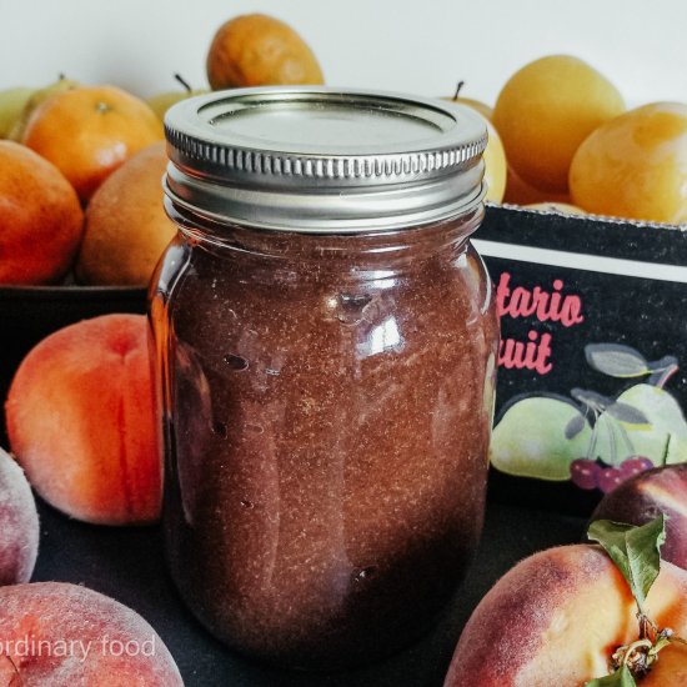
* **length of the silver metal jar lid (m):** 0.069
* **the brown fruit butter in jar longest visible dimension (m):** 0.135
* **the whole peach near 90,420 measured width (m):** 0.057
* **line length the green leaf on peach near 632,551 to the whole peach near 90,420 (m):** 0.154
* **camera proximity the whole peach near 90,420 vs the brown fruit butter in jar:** brown fruit butter in jar
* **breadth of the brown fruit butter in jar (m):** 0.077
